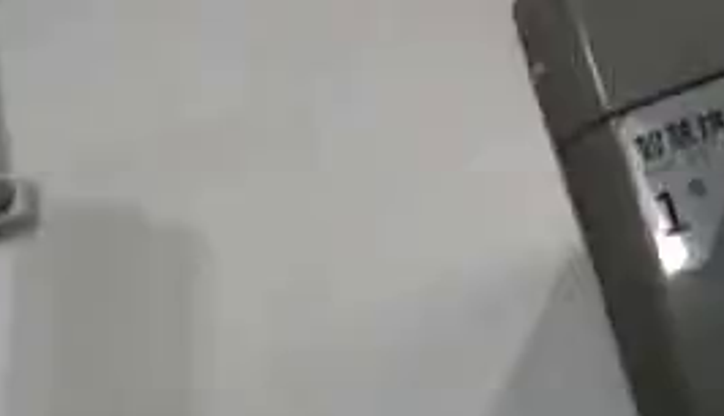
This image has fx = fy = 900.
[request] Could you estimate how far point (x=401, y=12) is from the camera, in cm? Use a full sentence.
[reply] The estimated depth of point (x=401, y=12) from the camera is 164.5 centimetres.
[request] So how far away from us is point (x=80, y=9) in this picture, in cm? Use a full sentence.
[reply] Seen from the camera, point (x=80, y=9) lies at a depth of 184.5 centimetres.
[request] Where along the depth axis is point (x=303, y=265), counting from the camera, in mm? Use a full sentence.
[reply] The depth of point (x=303, y=265) is 1573 millimetres.
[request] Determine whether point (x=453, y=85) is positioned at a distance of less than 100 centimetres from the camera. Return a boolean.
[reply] False
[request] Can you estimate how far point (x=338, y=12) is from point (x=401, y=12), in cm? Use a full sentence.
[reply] From point (x=401, y=12) to point (x=338, y=12) it is 11.8 centimetres.
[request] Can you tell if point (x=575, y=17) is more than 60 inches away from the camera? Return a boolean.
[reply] False
